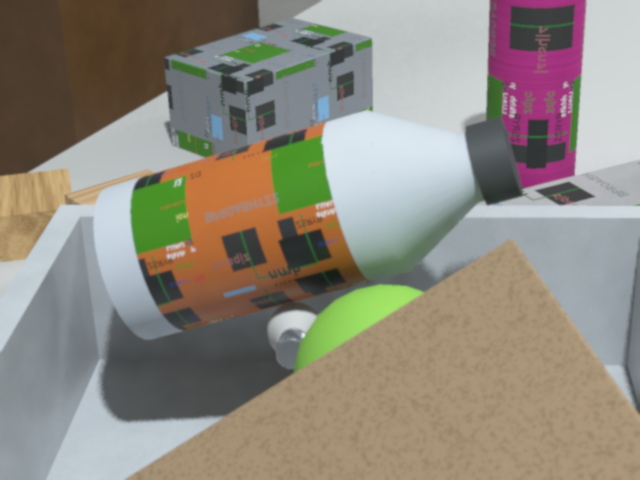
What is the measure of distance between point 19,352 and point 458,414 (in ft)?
0.753

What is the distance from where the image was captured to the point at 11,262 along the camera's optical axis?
25.29 inches

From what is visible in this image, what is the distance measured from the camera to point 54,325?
0.478 meters

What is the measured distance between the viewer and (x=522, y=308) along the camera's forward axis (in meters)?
0.263

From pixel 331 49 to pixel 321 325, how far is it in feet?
1.283

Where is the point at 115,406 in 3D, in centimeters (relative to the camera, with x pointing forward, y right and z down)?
(51.2, -8.7, 7.1)

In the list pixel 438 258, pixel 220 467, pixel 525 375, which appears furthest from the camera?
pixel 438 258

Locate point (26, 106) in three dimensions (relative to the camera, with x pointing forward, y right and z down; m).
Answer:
(2.109, -0.516, -0.235)

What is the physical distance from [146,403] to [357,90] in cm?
33.7

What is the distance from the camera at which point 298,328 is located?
0.439 metres

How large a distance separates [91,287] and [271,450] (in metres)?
0.275

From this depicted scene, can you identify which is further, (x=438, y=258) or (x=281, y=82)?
(x=281, y=82)

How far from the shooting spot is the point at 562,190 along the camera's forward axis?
26.62 inches

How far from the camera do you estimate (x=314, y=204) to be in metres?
0.418

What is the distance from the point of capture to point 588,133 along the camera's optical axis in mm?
781

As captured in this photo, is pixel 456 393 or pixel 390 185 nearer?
pixel 456 393

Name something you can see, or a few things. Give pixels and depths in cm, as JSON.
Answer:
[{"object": "bottle", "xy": [292, 217], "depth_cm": 42.0}, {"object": "bulb", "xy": [289, 330], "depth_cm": 43.7}]

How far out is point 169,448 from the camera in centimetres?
48.4
